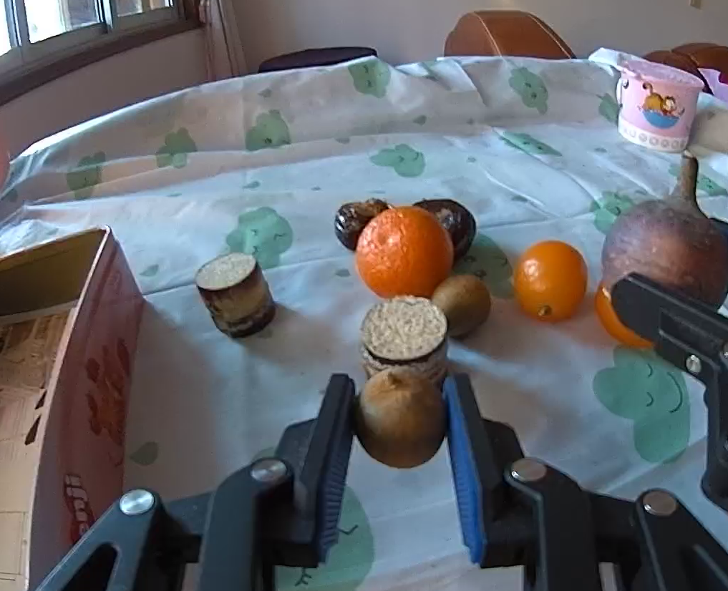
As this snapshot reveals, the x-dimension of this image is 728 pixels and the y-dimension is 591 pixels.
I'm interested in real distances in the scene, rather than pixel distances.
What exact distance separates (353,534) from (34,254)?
8.88 inches

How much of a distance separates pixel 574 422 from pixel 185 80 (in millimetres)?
2256

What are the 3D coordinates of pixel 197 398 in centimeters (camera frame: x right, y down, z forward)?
(-7.2, 4.4, 17.4)

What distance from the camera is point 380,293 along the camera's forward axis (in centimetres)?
20.4

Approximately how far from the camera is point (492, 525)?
6.9 cm

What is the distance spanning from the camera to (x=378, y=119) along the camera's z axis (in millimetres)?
400

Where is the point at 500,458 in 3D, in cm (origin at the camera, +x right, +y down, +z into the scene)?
(2.8, 3.4, 8.3)

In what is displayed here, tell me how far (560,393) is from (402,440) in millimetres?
91

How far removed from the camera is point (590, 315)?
0.633ft

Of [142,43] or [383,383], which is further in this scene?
[142,43]

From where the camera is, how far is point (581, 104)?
427 mm

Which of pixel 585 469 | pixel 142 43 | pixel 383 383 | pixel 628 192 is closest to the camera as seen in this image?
pixel 383 383

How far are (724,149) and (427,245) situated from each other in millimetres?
426

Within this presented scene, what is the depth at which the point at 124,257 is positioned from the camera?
0.693 ft

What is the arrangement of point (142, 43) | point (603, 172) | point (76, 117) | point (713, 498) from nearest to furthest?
point (713, 498), point (603, 172), point (76, 117), point (142, 43)

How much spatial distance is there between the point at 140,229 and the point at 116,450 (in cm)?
19.5

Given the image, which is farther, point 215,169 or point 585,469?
point 215,169

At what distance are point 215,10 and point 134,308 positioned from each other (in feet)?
7.467

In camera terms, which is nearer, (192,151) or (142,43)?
(192,151)

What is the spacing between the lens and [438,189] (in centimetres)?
30.5

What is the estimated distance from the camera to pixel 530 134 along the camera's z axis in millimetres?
390

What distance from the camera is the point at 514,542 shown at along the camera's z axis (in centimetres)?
6.5

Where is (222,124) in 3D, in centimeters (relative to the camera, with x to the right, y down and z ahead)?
(-14.2, -16.5, 39.1)
